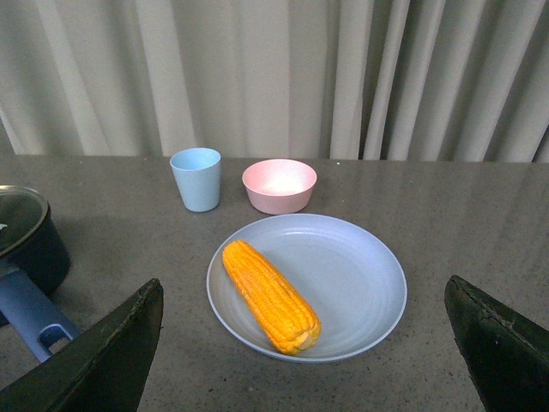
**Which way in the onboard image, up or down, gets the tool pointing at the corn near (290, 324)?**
down

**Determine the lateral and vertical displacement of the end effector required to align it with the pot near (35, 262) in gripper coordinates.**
left 27.3 cm, down 16.8 cm

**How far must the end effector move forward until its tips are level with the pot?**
21.8 cm

